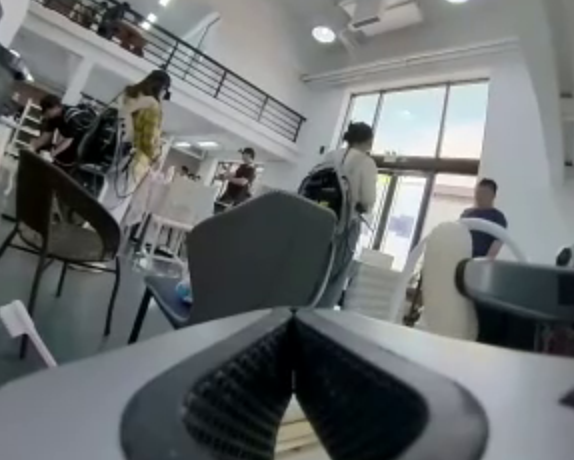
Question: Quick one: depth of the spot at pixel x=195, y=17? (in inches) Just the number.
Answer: 191.2

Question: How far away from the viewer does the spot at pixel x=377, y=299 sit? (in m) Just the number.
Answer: 2.072

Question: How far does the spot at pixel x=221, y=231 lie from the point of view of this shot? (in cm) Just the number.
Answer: 70.5

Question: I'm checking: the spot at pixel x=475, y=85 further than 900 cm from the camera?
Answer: no

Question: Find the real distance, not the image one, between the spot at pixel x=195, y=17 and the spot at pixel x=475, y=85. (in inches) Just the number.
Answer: 220.4

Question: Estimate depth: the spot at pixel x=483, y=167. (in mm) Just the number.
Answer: 4235

